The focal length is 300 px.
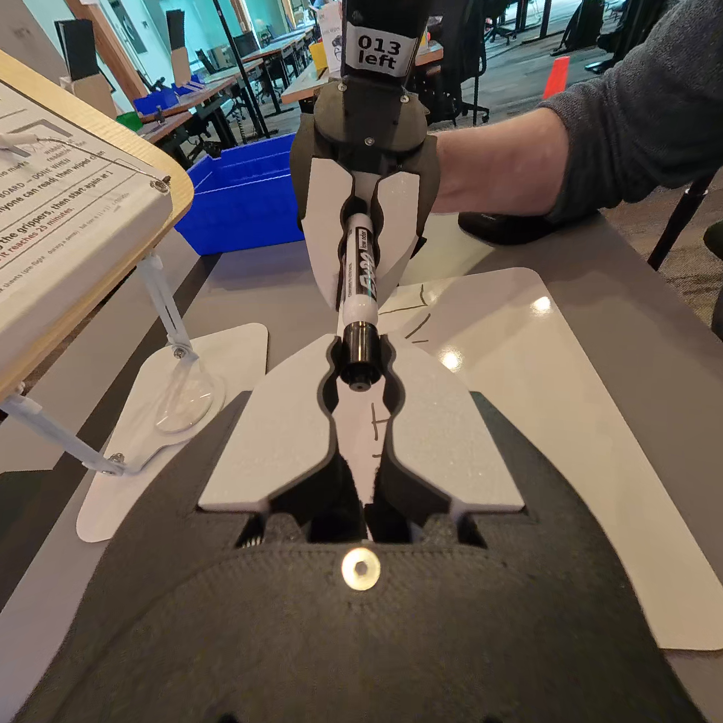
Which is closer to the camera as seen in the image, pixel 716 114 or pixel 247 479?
pixel 247 479

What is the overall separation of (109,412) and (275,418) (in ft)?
1.243

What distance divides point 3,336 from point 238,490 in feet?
0.558

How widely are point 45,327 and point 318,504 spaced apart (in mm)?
197

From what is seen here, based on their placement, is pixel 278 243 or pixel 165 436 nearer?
pixel 165 436

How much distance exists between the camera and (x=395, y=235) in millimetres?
183

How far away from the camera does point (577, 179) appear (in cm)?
32.4

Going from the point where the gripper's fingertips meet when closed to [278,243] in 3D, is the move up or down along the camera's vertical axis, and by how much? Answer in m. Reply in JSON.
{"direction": "up", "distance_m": 0.190}

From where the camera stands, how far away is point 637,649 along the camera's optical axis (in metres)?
0.044

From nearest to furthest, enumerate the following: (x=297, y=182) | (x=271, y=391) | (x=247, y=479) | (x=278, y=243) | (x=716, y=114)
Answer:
(x=247, y=479)
(x=271, y=391)
(x=297, y=182)
(x=716, y=114)
(x=278, y=243)

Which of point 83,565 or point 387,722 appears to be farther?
point 83,565

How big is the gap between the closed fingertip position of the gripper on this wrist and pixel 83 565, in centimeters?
30.0

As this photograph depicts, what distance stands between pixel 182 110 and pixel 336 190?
3.281m

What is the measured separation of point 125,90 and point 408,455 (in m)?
4.981

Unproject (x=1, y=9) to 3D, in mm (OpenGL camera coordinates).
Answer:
(-4721, 4623, -3980)

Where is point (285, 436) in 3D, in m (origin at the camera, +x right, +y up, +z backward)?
(-0.019, -0.019, -0.078)

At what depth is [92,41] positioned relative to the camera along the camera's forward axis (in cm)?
177.5

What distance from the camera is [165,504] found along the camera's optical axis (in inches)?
2.46

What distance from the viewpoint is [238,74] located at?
10.563ft

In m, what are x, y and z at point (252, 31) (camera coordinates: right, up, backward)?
(-1.688, 5.135, -4.714)

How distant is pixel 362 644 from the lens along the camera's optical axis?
4.1 centimetres

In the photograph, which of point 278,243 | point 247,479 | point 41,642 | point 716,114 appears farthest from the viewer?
point 278,243

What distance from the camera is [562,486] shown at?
0.066 meters

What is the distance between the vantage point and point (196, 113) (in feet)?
8.532

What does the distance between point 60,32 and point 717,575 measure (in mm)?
2927

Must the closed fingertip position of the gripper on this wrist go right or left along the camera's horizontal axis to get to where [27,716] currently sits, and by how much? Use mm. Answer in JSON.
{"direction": "left", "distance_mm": 43}

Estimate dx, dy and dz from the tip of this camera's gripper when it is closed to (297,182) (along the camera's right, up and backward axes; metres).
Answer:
(-0.039, 0.097, -0.040)
